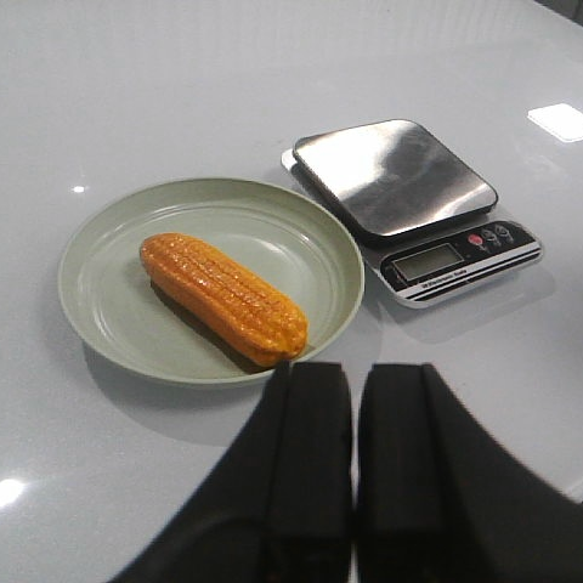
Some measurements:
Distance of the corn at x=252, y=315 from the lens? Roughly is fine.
Looks like 14 inches.
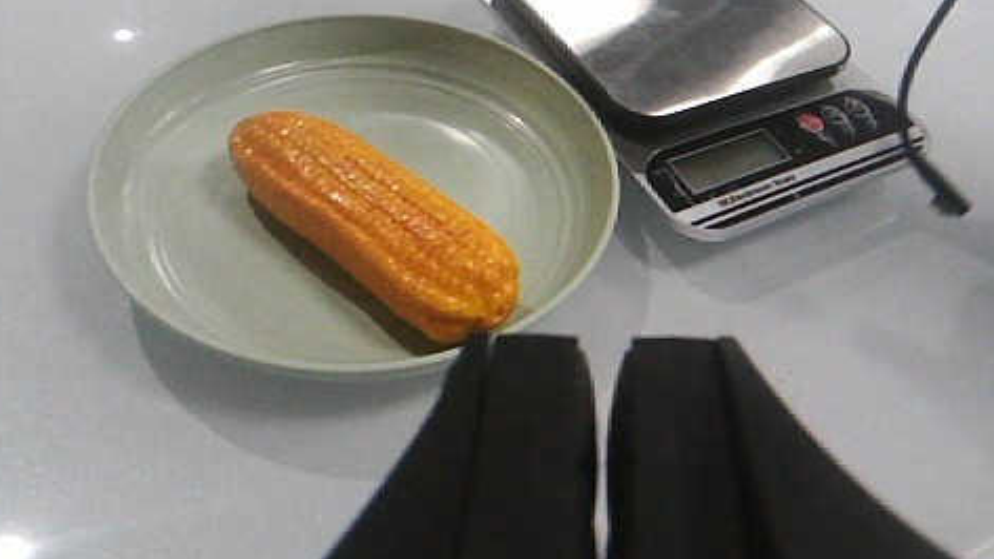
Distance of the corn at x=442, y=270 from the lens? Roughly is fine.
Looks like 14 inches.
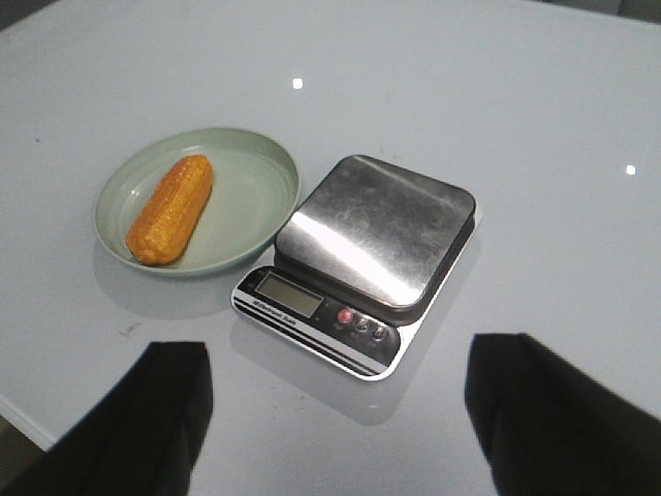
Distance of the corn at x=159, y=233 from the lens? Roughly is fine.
Looks like 17 inches.
